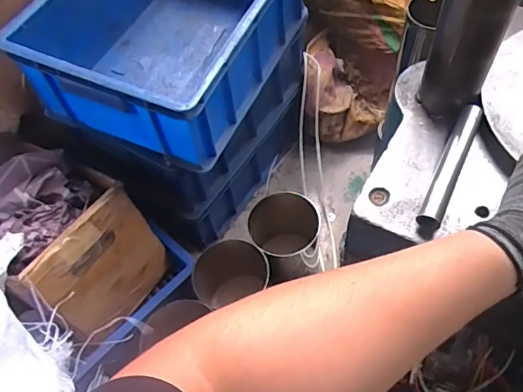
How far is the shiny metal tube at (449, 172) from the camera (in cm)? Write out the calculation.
Opposite edges: (475, 104), (421, 238)
Physical size ≈ 14.7 cm
Size in the image = √((475 − 421)² + (238 − 104)²) = 144 px
Focal length ≈ 470 px
Depth = focal length × physical size ÷ size in the image = 470 × 14.7 ÷ 144 = 48.0 cm
